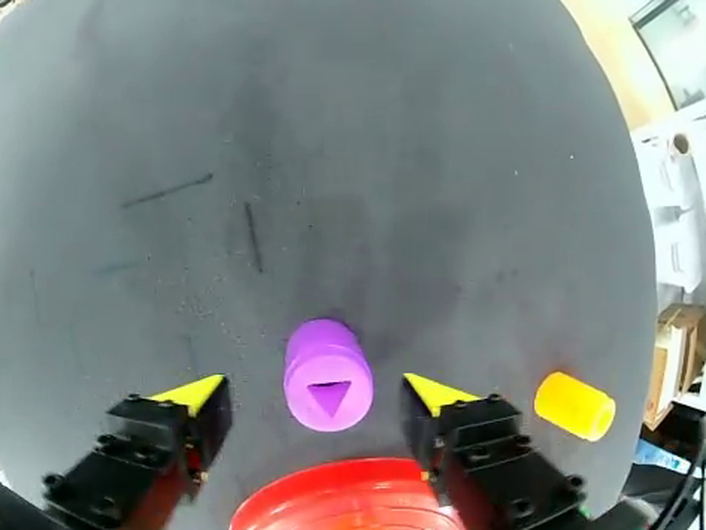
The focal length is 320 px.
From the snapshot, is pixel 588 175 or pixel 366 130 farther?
pixel 588 175

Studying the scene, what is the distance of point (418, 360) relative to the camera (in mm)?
155

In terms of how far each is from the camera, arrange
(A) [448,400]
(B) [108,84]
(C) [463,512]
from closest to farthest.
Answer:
1. (C) [463,512]
2. (A) [448,400]
3. (B) [108,84]

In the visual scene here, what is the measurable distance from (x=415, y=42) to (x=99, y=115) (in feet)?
0.66

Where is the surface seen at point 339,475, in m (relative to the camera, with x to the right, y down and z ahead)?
(-0.005, 0.111, 0.140)

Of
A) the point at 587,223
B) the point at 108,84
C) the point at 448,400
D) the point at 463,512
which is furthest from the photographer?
the point at 587,223

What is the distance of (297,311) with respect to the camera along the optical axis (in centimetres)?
14.7

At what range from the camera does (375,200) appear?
5.99 inches

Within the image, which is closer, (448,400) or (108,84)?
(448,400)

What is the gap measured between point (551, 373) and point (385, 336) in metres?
0.12

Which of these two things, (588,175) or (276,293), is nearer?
(276,293)

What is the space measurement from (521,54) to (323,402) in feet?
0.81

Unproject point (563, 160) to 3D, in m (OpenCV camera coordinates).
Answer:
(0.142, -0.069, 0.169)

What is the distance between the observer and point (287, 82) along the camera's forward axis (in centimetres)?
14.6

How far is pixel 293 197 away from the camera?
0.15 metres

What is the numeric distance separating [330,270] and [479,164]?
0.10 meters

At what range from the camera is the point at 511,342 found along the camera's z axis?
0.16 m

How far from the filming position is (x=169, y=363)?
13.8cm

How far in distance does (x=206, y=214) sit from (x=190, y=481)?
120 millimetres

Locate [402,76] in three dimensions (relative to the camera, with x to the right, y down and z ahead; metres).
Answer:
(0.030, -0.106, 0.154)

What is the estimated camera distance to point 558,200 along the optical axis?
6.60 inches

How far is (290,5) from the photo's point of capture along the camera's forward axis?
0.15m

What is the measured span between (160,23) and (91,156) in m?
0.10
